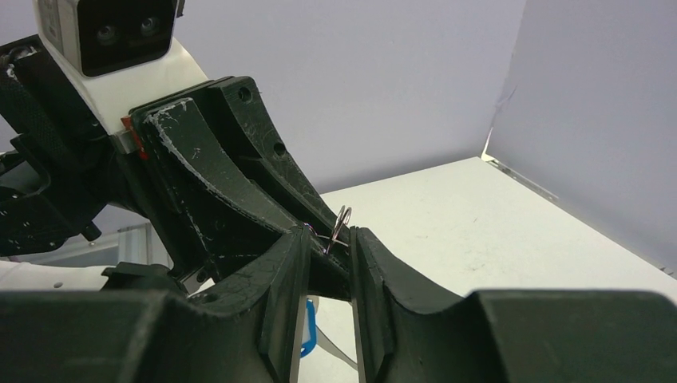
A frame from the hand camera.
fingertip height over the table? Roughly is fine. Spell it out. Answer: Three hundred three millimetres.
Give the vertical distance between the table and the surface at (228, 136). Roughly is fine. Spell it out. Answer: Three hundred twenty-eight millimetres.
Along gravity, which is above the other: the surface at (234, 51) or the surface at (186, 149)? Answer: The surface at (186, 149).
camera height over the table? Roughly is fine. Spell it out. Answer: Four hundred one millimetres.
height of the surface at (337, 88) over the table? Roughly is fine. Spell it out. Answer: Two hundred nine millimetres.
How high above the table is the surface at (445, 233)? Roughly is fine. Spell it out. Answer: Zero millimetres.
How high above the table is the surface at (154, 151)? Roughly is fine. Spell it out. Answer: Three hundred thirty-one millimetres.
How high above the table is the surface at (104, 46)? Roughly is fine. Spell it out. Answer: Three hundred seventy millimetres.
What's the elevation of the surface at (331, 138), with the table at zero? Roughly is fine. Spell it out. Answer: One hundred eleven millimetres.
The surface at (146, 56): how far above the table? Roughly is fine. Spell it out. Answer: Three hundred sixty-two millimetres.
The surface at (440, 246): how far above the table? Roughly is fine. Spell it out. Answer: Zero millimetres.
